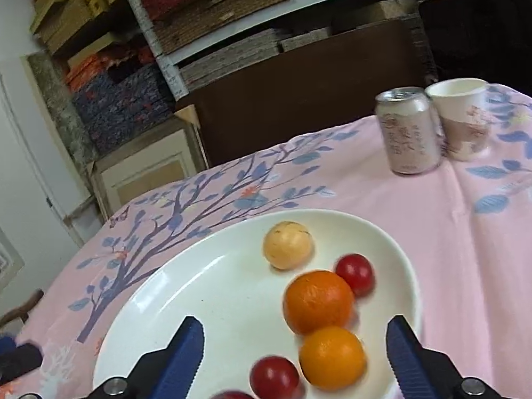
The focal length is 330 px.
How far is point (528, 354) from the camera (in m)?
0.14
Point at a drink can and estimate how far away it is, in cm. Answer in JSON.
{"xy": [408, 124], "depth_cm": 31.7}
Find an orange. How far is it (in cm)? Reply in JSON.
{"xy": [331, 353], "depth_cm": 16.6}
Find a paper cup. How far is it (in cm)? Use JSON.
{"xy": [458, 100], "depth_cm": 29.1}
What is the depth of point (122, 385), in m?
0.07
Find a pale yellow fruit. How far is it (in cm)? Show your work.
Location: (287, 247)
Opposite edges: (266, 258), (308, 232)
Span in the image = √((308 − 266)² + (258 − 232)²) = 49 px
True span ≈ 4.3 cm
Depth = focal length × true span / span in the image = 330 × 4.3 / 49 = 29.0 cm
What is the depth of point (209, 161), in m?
1.20
